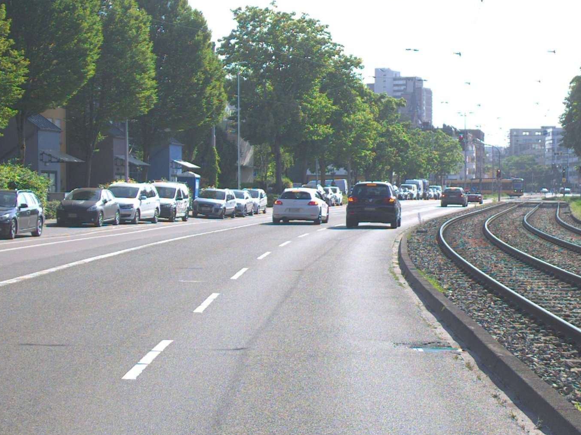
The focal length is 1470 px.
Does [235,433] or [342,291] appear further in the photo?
[342,291]

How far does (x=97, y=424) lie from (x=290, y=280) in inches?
534

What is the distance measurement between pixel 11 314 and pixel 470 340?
5.14 m

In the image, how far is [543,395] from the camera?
33.8 ft

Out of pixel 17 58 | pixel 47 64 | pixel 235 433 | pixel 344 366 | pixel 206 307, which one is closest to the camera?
pixel 235 433

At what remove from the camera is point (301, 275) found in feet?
78.7

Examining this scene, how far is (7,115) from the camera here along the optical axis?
5511 centimetres

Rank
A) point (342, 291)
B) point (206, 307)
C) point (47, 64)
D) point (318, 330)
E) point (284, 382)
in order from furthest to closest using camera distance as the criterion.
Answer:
1. point (47, 64)
2. point (342, 291)
3. point (206, 307)
4. point (318, 330)
5. point (284, 382)

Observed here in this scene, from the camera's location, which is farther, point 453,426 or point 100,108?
point 100,108

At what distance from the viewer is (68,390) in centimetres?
1081

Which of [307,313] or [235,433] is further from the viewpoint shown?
[307,313]

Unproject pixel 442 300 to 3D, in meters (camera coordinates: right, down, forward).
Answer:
(2.02, 1.10, 19.52)

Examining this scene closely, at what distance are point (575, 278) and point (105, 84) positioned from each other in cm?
4998

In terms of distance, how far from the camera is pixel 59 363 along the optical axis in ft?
40.2

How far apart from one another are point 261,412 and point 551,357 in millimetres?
3937

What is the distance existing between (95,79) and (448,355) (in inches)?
1994

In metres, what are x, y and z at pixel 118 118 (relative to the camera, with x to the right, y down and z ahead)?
(-8.48, -4.84, 72.80)

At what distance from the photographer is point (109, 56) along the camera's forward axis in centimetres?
6303

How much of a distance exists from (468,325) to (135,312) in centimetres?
384

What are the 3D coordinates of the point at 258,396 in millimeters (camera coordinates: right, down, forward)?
(-230, 1272, 10549)

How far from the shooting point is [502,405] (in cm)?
1048

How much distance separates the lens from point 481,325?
14.9m

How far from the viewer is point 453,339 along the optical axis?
14938mm
